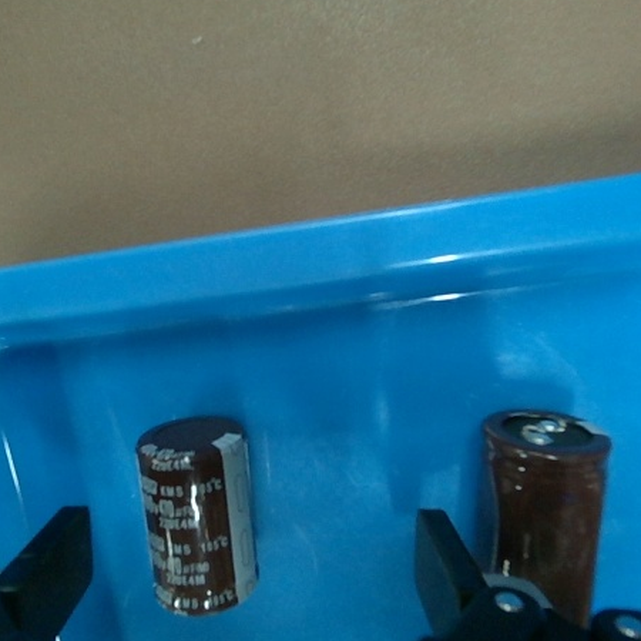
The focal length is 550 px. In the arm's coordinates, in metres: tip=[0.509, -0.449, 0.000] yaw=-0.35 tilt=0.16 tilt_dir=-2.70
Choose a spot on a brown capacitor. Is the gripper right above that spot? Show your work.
Brown capacitor: at (195, 514)
Going straight down, the gripper lands at: (253, 538)
Error right in the image: about -0.011 m
Error up in the image: about 0.019 m
Image right, in the arm's axes = (cos(yaw), sin(yaw)) = (cos(-0.35), sin(-0.35)) = (0.939, -0.343)
Image up, in the arm's axes = (-sin(yaw), cos(yaw)) = (0.343, 0.939)
Move = error right * image right + error up * image up = -0.011 * (0.939, -0.343) + 0.019 * (0.343, 0.939) = (-0.004, 0.022) m
New position = tip + move = (0.509, -0.449) + (-0.004, 0.022) = (0.505, -0.427) m
Distance to move = sqrt((-0.004)^2 + 0.022^2) = 0.022 m
Lined up (within 0.02 m)? 0.022 >= 0.02, so no
